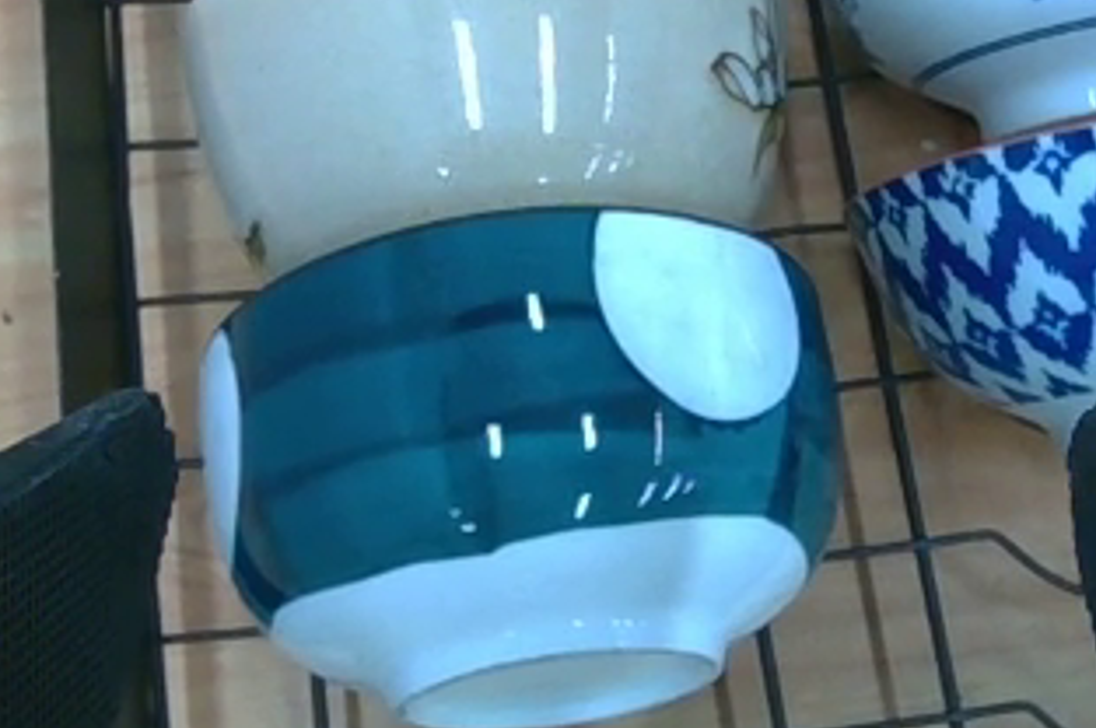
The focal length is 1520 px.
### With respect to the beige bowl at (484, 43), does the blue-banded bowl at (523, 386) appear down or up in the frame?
down

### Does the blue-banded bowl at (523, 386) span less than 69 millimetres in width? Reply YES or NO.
NO

